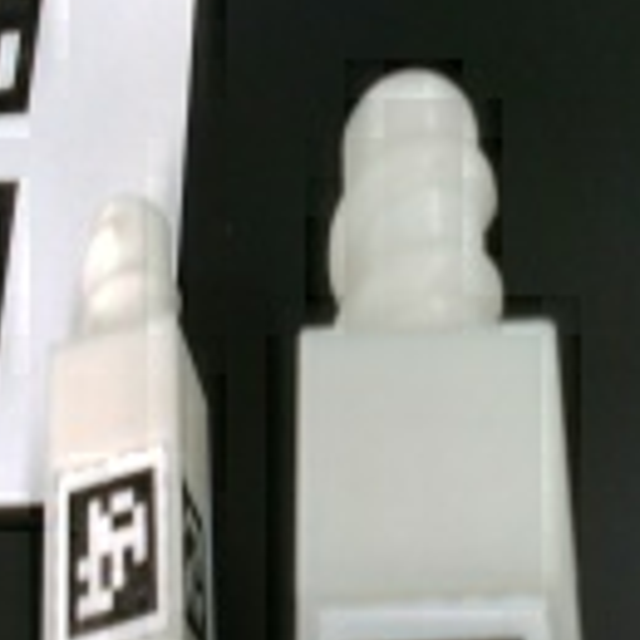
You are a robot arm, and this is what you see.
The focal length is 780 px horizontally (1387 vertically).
Q: Measure the spot at (x=292, y=268) to the spot at (x=627, y=194), straight line. Answer in cm. Number only.
A: 9.4
Q: Say the depth of the spot at (x=189, y=120). Answer in cm. Number only.
A: 23.5
Q: Looking at this photo, is the spot at (x=189, y=268) farther from the camera than the spot at (x=51, y=499)?
A: yes
Q: what is distance of the spot at (x=155, y=396) to the camera
Answer in cm. Number only.
A: 17.9
Q: Measure the straight-line distance from the spot at (x=189, y=120) to the spot at (x=51, y=499). Answer in cm. Number only.
A: 8.3
Q: Say whether the spot at (x=608, y=46) is located less than 50 centimetres from the camera that shot this.
A: yes
Q: From this vantage point, how far off is the spot at (x=292, y=268)? Answer in cm. Number only.
A: 21.8
